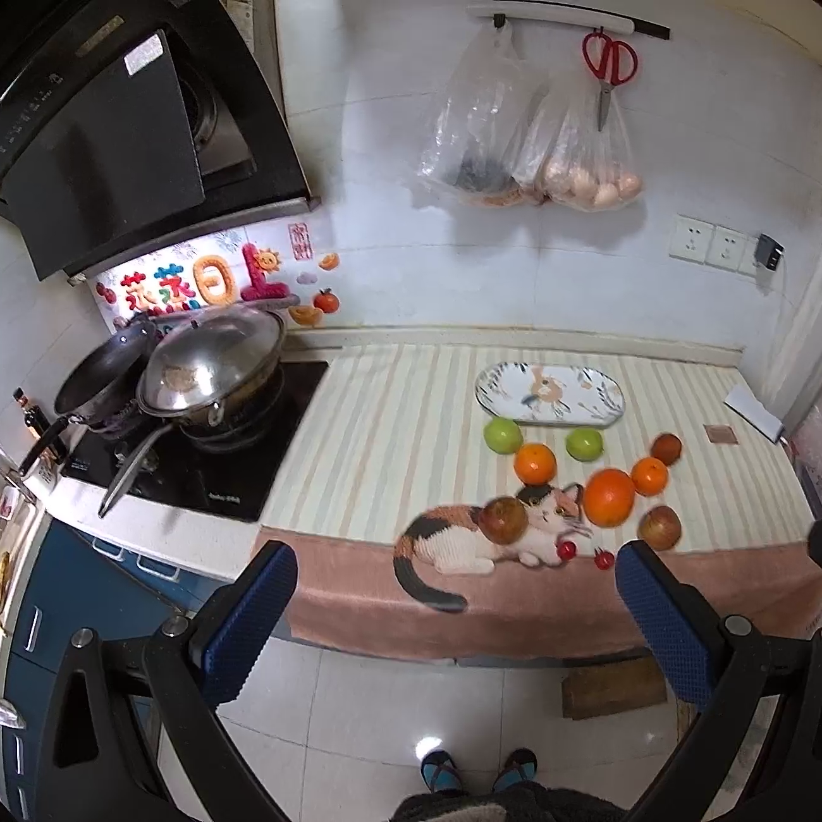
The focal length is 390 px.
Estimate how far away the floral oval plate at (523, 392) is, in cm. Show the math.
Actual span: about 28.3 cm
Edge pixels: (474, 389), (623, 399)
Span in pixels = sqrt((623 - 474)^2 + (399 - 389)^2) = 149 px
Depth = focal length * actual span / span in pixels = 390 * 28.3 / 149 = 74.1 cm
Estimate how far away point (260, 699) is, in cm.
94.4
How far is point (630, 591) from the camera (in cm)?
10.0
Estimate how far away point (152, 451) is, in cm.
61.1
